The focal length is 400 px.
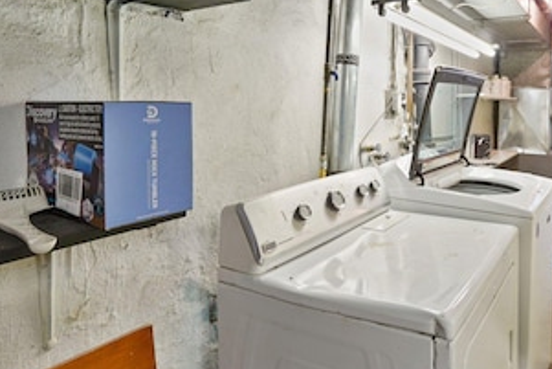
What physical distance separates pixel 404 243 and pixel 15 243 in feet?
3.32

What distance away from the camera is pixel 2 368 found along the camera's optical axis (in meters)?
1.27

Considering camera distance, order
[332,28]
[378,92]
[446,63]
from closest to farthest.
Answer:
1. [332,28]
2. [378,92]
3. [446,63]

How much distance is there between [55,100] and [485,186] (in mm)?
2030

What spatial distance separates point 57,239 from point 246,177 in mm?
739

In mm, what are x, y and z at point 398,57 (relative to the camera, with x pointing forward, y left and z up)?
(2387, -791, 808)

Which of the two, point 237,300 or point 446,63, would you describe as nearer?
point 237,300

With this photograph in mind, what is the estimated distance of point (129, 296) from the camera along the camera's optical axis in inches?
56.6

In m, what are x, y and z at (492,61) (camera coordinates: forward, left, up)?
(3.99, -2.48, 1.39)

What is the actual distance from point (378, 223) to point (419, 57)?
1.48m

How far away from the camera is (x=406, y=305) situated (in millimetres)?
993

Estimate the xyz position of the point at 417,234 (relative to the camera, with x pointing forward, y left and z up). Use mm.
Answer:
(1470, -538, -185)

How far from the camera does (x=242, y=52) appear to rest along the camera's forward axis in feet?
5.10

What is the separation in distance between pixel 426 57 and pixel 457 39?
1.13 feet

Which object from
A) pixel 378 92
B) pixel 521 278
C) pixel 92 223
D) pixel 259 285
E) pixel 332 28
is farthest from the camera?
pixel 378 92

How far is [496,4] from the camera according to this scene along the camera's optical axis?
2.33 m

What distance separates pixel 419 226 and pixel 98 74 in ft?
3.84

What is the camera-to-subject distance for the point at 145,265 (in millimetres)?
1456

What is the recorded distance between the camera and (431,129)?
6.88ft

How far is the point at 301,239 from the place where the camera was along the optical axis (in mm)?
1401

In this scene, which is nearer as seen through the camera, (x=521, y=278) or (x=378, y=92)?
(x=521, y=278)

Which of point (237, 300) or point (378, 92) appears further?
point (378, 92)

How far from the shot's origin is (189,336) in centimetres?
158
